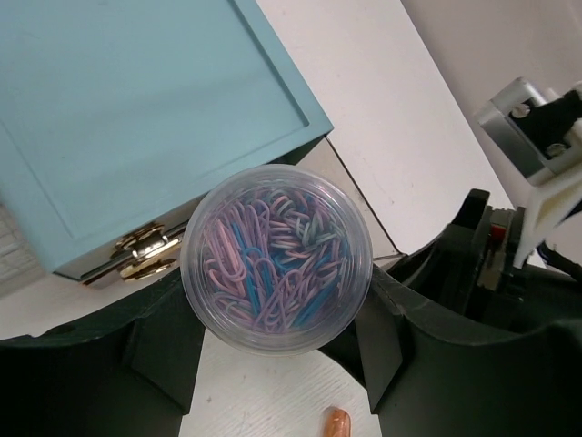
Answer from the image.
nearer to lens (pixel column 325, row 131 / pixel column 312, row 163) - Pixel column 325, row 131
pixel column 214, row 78 depth (from camera) - 19cm
pixel column 383, row 108 vs pixel column 103, row 331 nearer - Pixel column 103, row 331
pixel column 212, row 93 compared to pixel column 371, row 309, nearer - Pixel column 371, row 309
point-to-point distance pixel column 383, row 108–pixel column 214, row 78 - 29cm
d(pixel column 371, row 309, pixel column 312, row 163) - 28cm
